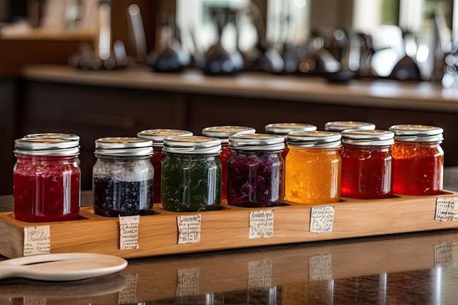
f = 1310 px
(1) What's the distance from my viewpoint to the handwritten label card at (129, 232)?
Solution: 4.8 ft
(2) depth of the orange marmalade jar at (313, 167)
Solution: 5.3 ft
(3) If I'm looking through this camera, how far away is the metal jar lid at (48, 145)?
Solution: 4.8 ft
(4) I want to know how far the green jam jar at (191, 174) is from the camera.
Solution: 5.0 ft
(5) Find the depth of pixel (147, 183).
Solution: 5.0 ft
